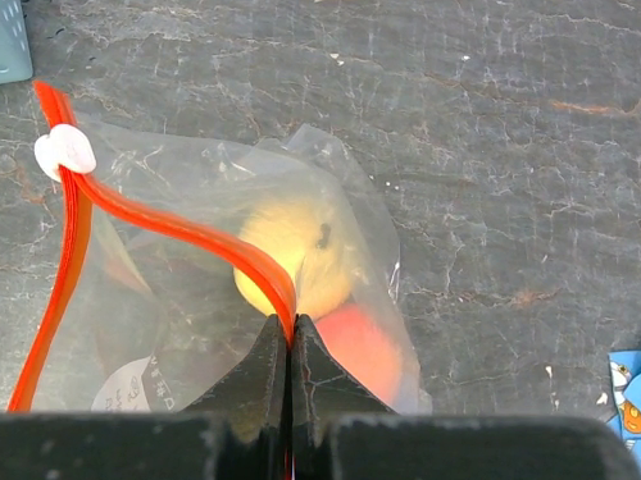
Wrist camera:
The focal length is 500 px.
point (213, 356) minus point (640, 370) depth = -0.054 metres.
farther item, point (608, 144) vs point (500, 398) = Point (608, 144).
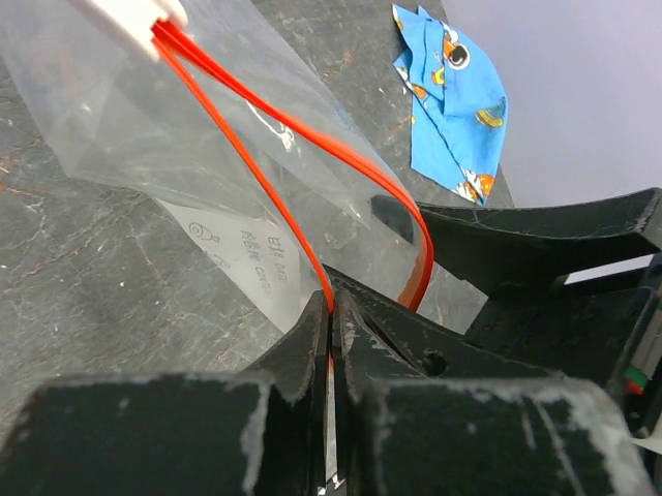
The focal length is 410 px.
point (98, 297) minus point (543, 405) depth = 0.225 metres.
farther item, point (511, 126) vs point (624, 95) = Point (511, 126).
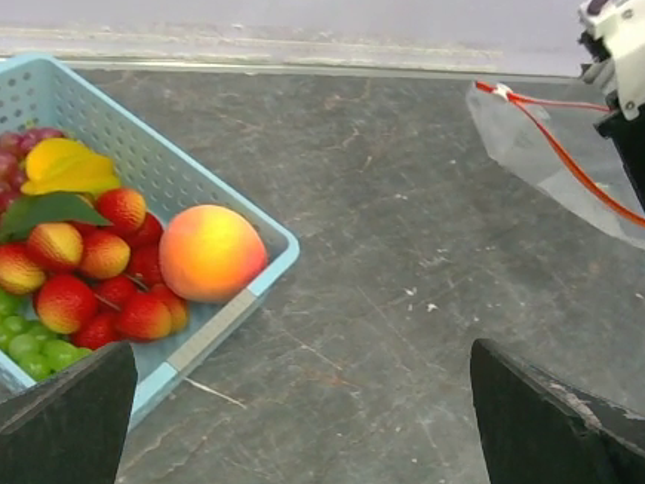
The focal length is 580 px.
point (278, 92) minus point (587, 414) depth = 0.600 metres.
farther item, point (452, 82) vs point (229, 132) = Point (452, 82).
